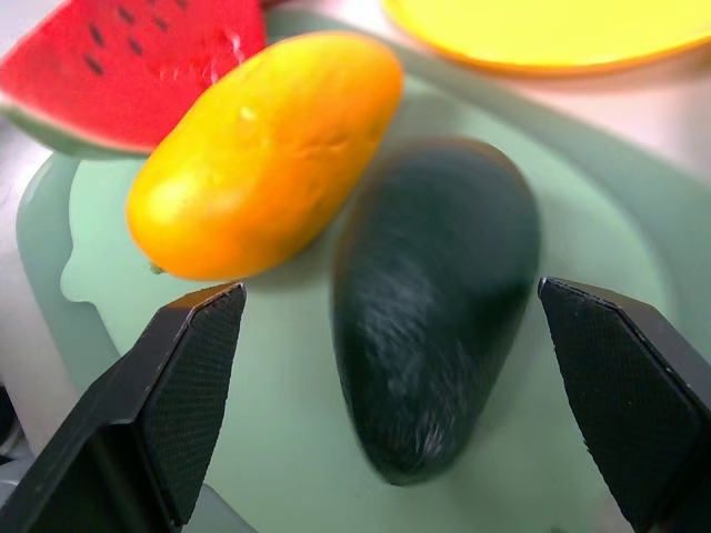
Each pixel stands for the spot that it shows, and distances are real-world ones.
spatial distance the point at column 696, row 309 to the point at column 283, row 91:
5.2 inches
closer one (the point at column 253, row 267, the point at column 451, row 324):
the point at column 451, row 324
range to the point at column 283, row 91:
5.2 inches
camera depth of the point at column 696, row 309:
4.6 inches
the point at column 30, row 47 depth (from camera):
6.2 inches
farther from viewpoint the point at column 64, row 27 vs the point at column 66, row 273:
the point at column 66, row 273
